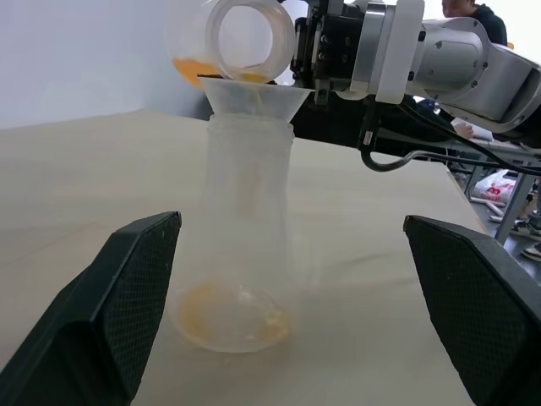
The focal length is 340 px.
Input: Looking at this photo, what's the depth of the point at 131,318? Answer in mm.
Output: approximately 66mm
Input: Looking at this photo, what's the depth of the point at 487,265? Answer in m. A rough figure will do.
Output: approximately 0.07m
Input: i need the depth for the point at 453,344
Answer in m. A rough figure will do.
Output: approximately 0.07m
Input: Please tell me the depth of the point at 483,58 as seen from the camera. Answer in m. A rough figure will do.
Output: approximately 0.24m
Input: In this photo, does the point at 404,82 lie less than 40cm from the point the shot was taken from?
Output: yes
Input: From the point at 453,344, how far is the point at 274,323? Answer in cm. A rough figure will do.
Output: approximately 17cm
